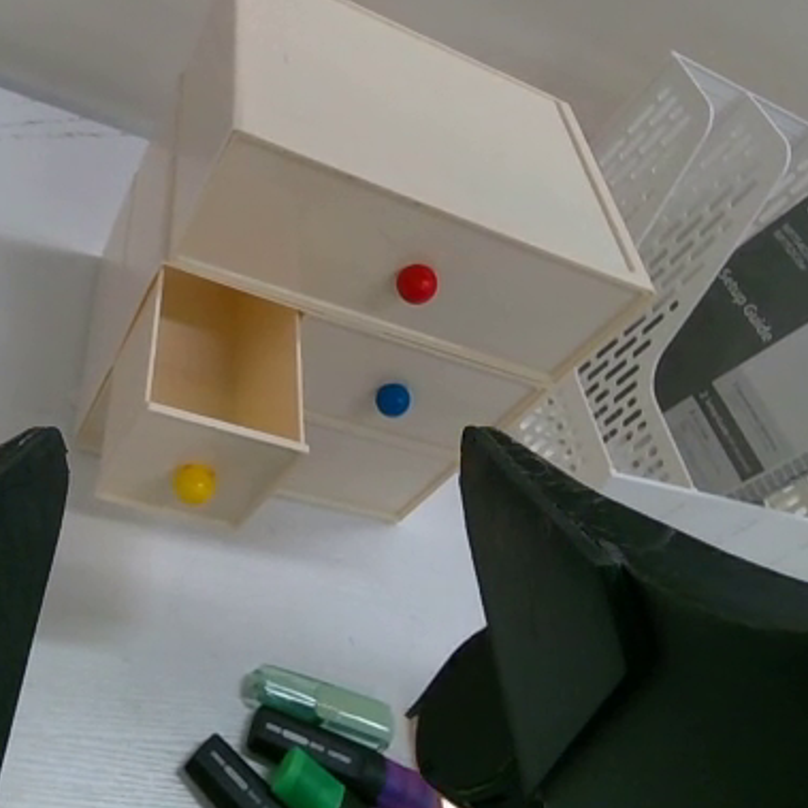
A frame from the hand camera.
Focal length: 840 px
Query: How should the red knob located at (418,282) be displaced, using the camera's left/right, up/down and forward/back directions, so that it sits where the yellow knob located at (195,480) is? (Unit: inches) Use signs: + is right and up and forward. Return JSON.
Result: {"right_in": -4.0, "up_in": -3.5, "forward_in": -1.1}
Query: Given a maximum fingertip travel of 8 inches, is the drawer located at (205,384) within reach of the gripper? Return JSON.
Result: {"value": false}
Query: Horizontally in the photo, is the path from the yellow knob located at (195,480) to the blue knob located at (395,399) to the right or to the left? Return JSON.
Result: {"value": "right"}
